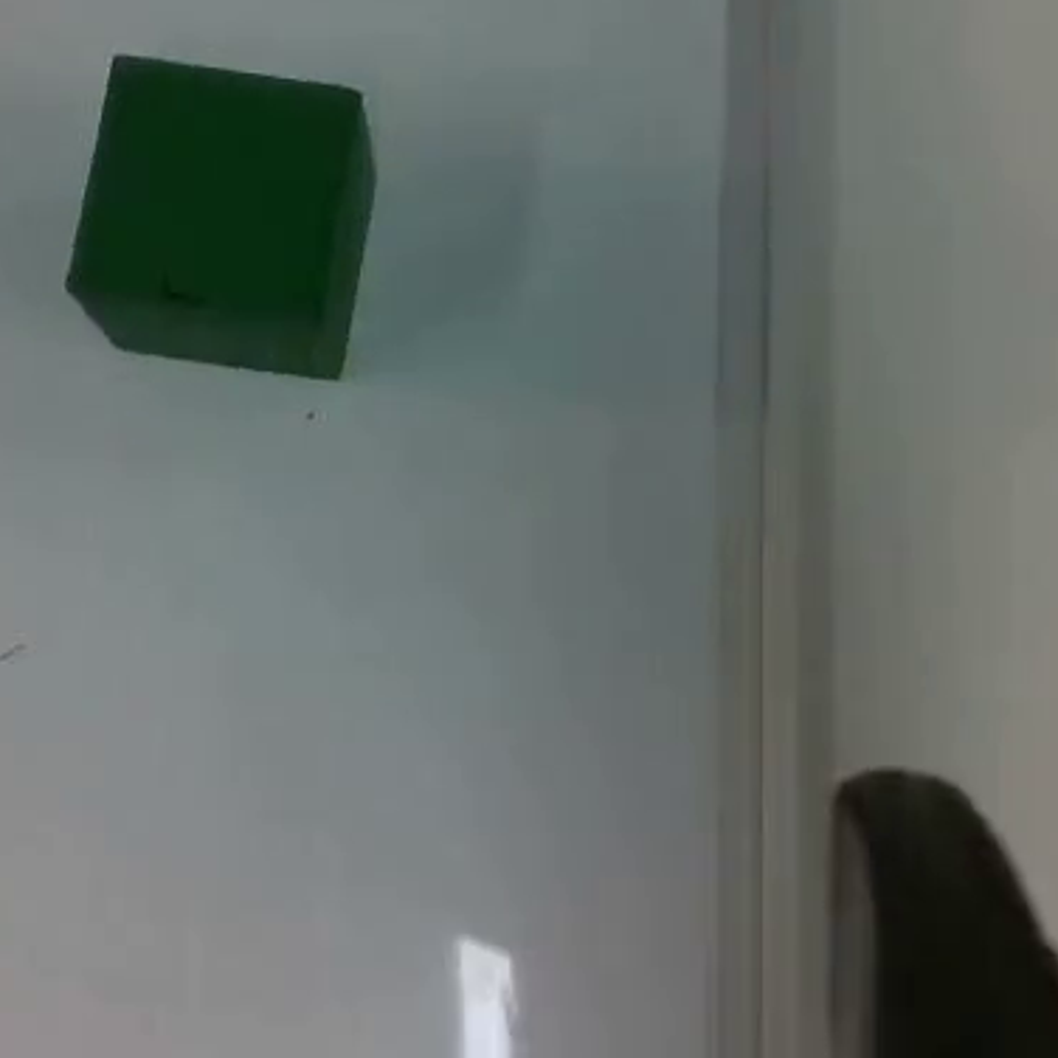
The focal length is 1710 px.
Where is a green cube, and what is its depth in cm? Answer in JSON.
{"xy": [223, 226], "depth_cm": 32.3}
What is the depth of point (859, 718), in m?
0.347
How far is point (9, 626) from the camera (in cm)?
35.6
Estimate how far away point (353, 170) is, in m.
0.335
